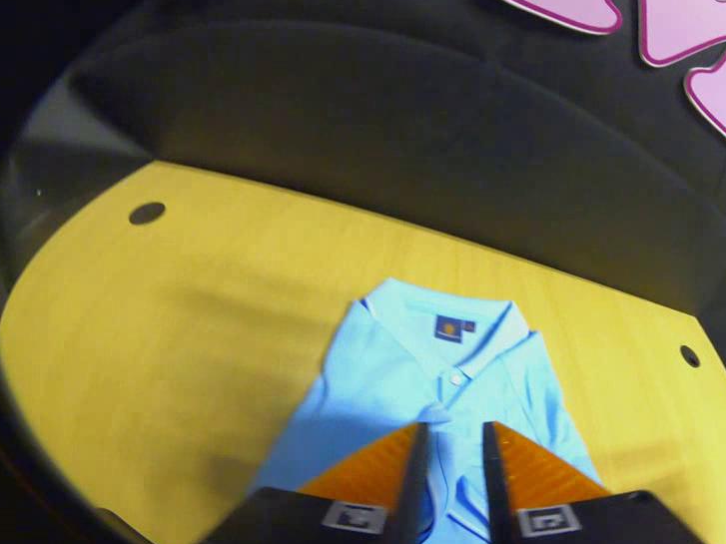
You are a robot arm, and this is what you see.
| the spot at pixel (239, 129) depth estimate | 328mm |
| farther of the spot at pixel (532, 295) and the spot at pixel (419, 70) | The spot at pixel (532, 295) |
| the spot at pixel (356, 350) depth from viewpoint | 276mm |
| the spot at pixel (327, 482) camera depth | 85mm |
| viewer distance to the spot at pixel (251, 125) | 319mm |
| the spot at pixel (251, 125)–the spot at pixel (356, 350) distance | 299mm |
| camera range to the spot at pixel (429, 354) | 277mm |
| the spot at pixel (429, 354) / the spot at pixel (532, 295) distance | 180mm |
